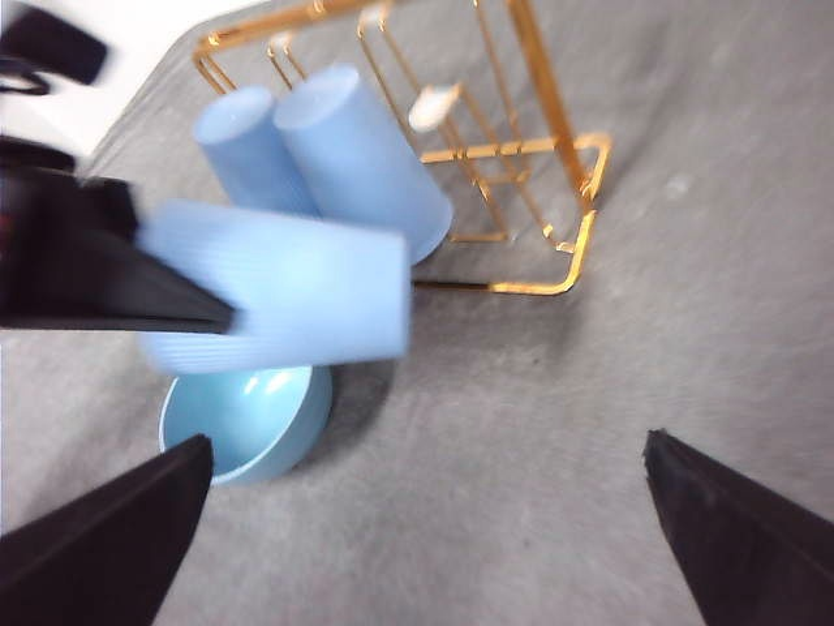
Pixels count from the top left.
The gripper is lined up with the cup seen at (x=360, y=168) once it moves 39mm left and 26mm up.
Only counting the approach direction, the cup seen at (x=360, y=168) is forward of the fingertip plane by 238mm.
